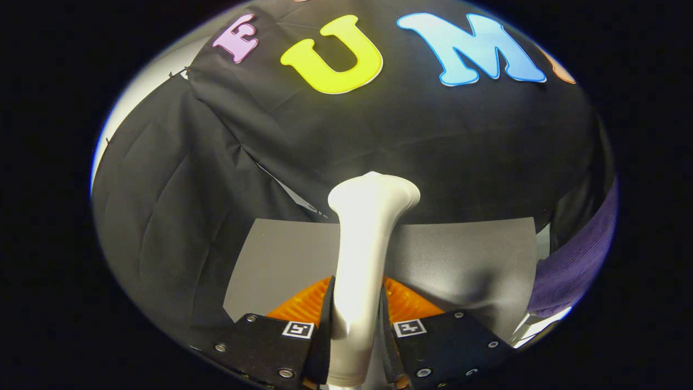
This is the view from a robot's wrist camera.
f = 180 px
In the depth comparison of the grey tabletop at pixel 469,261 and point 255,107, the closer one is the grey tabletop at pixel 469,261.
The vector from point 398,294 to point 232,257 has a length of 90.3 cm.
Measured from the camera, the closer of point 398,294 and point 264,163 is point 398,294.
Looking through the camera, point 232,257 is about 71.4 cm away.
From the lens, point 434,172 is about 54.8 cm away.
